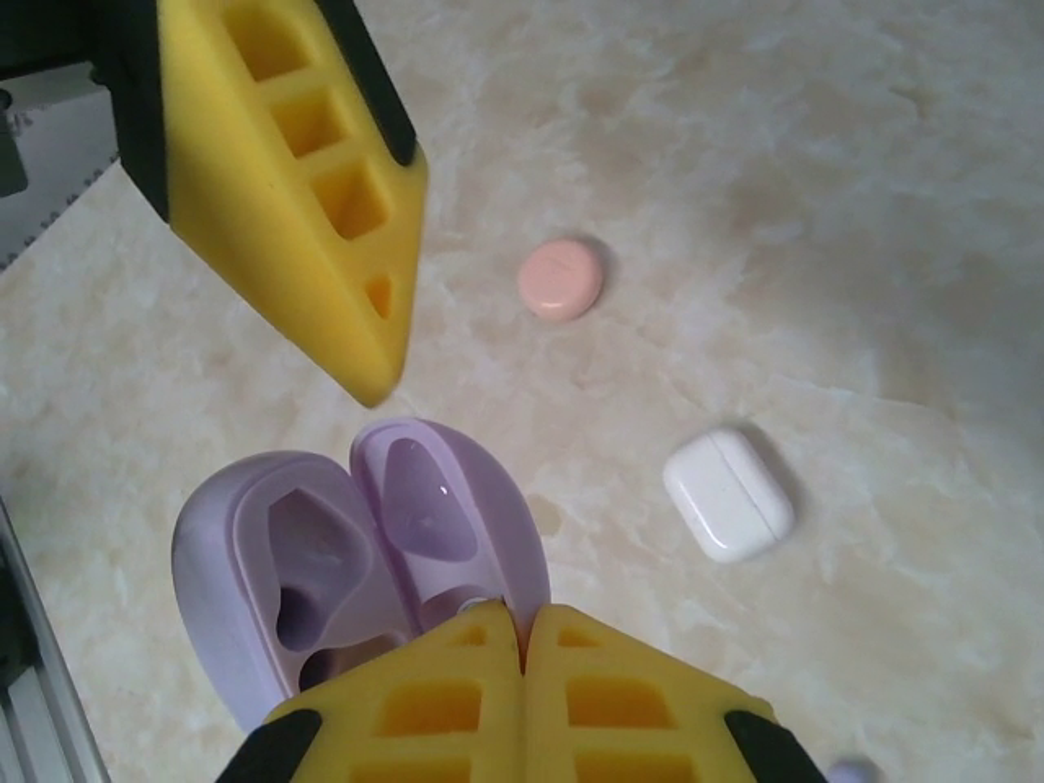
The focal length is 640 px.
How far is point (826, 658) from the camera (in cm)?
27.3
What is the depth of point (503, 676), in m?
0.071
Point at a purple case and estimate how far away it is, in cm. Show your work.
Position in the image: (314, 566)
Edge pixels: (182, 616), (523, 501)
Apparent size = sqrt((523 - 182)^2 + (616 - 501)^2) = 360 px
True size: about 4.9 cm
Depth = focal length * true size / apparent size = 640 * 4.9 / 360 = 8.7 cm
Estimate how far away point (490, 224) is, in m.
0.412
